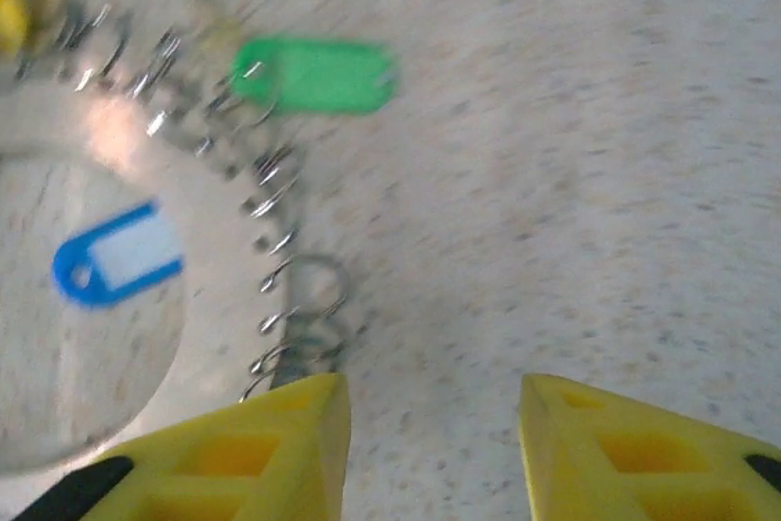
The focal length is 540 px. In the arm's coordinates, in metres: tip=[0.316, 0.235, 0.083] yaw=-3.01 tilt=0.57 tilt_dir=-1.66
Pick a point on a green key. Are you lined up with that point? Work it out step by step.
Green key: pixel (293, 75)
Spot straight below the gripper: (401, 337)
Gap right in the picture ≈ -0.033 m
Gap up in the picture ≈ 0.079 m
Picture right, in the arm's axes = (cos(yaw), sin(yaw)) = (cos(-3.01), sin(-3.01)) = (-0.991, -0.131)
Picture up, in the arm's axes = (-sin(yaw), cos(yaw)) = (0.131, -0.991)
Move = gap right × picture right + gap up × picture up = -0.033 × (-0.991, -0.131) + 0.079 × (0.131, -0.991) = (0.043, -0.074) m
New position = tip + move = (0.316, 0.235) + (0.043, -0.074) = (0.359, 0.161) m
Length of the move = √(0.043² + (-0.074)²) = 0.086 m
Lined up (within 0.02 m)? 0.086 ≥ 0.02, so no
